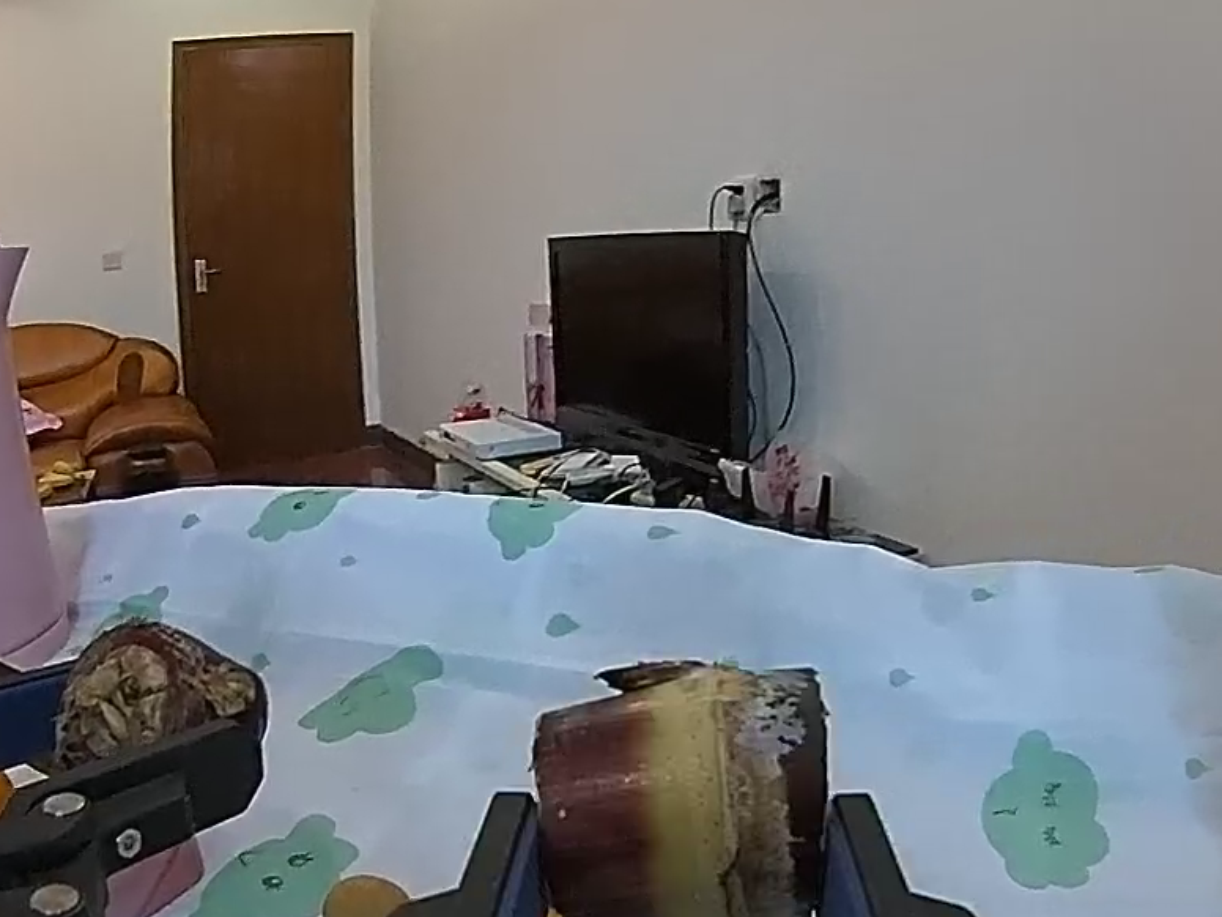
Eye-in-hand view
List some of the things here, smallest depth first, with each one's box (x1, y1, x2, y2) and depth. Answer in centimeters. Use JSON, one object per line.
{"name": "black television", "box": [550, 230, 751, 466], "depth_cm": 201.9}
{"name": "brown leather sofa", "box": [9, 323, 217, 496], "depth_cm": 319.5}
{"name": "brown wooden door", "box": [172, 33, 367, 474], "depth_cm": 381.0}

